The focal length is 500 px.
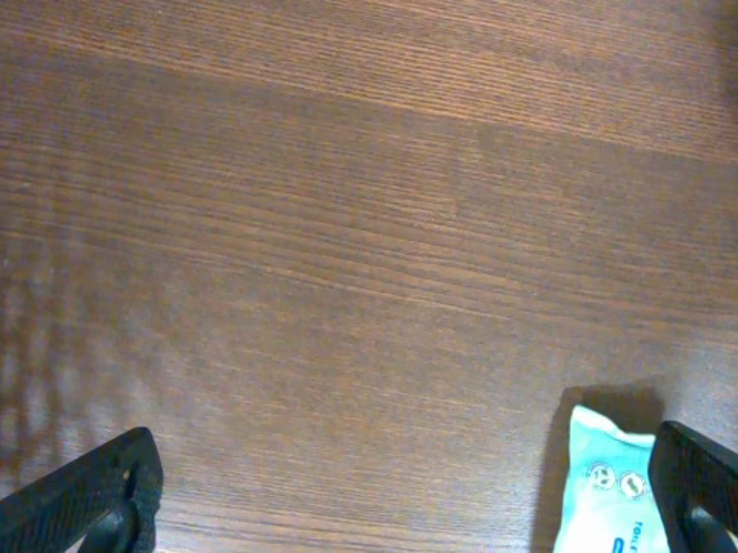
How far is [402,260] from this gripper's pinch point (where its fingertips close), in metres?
0.193

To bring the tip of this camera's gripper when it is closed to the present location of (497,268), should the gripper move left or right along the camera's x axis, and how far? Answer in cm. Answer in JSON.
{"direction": "right", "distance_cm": 6.6}

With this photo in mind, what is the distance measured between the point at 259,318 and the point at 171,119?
0.122m

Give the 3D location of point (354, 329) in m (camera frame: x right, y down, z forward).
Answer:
(-0.008, 0.031, 0.289)

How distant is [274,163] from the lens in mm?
285

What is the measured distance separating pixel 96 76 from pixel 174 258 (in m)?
0.110

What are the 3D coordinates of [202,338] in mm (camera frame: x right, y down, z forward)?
(-96, 36, 298)

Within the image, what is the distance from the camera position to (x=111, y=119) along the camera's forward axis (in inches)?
11.46

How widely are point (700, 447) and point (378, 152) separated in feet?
0.747

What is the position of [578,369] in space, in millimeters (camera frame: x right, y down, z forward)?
(121, 54, 279)

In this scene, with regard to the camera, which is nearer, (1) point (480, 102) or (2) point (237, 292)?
(1) point (480, 102)

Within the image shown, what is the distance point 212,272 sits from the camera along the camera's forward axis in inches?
11.57

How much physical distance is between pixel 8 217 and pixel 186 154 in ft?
0.364

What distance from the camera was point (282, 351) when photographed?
29.4 cm

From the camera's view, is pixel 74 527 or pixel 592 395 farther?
pixel 592 395

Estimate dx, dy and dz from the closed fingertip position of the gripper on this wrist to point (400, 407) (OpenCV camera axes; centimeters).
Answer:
(1.2, 4.3, 19.6)

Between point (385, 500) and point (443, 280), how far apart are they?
136 mm

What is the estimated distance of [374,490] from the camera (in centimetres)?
29.7

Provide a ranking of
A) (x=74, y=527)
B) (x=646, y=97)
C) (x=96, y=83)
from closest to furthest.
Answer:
(x=74, y=527) → (x=646, y=97) → (x=96, y=83)

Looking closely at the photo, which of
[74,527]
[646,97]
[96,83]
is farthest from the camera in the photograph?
[96,83]

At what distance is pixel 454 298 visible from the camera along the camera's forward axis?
0.282 meters

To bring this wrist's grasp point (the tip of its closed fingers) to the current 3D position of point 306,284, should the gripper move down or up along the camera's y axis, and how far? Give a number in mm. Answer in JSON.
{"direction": "up", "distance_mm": 29}

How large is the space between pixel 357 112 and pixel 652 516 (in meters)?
0.268

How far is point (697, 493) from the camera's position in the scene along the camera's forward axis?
76mm

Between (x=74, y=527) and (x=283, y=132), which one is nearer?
(x=74, y=527)

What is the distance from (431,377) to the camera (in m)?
0.288

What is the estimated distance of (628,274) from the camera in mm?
272
